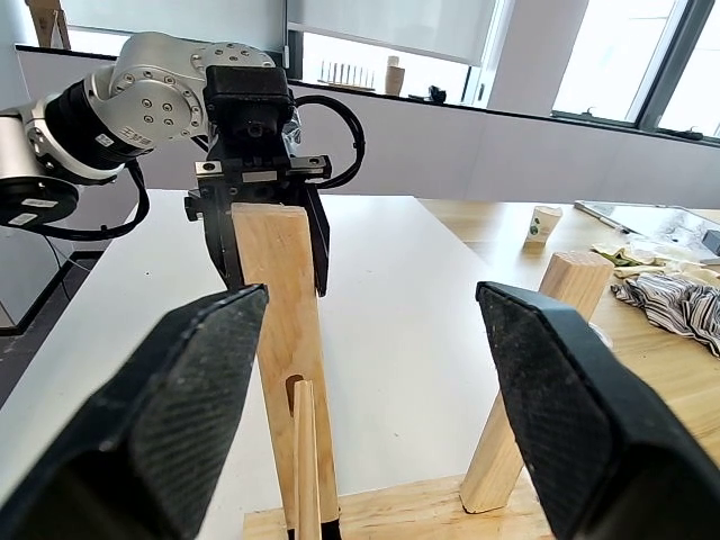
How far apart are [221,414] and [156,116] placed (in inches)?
10.29

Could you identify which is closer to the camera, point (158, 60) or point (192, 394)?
point (192, 394)

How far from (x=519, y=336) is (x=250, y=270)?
0.121 m

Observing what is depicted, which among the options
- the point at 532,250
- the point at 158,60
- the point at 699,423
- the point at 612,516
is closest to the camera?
the point at 612,516

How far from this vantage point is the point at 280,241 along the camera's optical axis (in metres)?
0.158

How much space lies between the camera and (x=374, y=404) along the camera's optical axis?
0.359 m

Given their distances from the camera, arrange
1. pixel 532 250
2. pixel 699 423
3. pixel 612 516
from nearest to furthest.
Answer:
pixel 612 516 < pixel 699 423 < pixel 532 250

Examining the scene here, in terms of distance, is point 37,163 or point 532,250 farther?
point 532,250

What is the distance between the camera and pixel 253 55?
0.763 ft

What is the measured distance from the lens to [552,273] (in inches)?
6.64

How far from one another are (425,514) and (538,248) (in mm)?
618

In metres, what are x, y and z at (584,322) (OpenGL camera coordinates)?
(0.043, -0.008, -0.068)

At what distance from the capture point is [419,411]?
1.170ft

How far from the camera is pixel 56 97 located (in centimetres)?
25.6

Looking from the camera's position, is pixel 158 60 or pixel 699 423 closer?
pixel 158 60

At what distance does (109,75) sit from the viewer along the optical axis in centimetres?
24.3

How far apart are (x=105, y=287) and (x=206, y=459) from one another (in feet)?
1.778

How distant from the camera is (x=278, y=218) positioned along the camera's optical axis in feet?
0.520

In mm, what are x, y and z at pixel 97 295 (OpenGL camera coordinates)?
(-371, -18, -469)

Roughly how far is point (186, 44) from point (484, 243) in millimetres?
602

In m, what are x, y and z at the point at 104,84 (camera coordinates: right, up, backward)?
(-0.188, 0.141, -0.242)

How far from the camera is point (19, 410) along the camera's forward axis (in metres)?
0.319

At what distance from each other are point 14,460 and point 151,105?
12.35 inches
